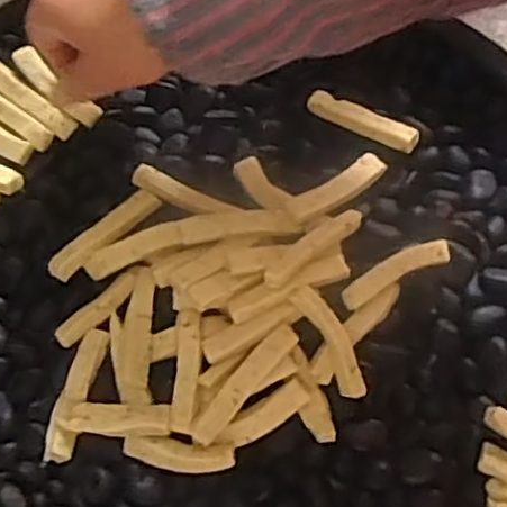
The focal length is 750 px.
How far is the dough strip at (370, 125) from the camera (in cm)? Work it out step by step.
Edge pixels: (307, 100), (417, 144)
Real size ≈ 7.5 cm
Size in the image = √((417 - 307)² + (144 - 100)²) = 118 px
Distance from the camera = focal length · real size / size in the image = 750 · 7.5 / 118 = 47.7 cm
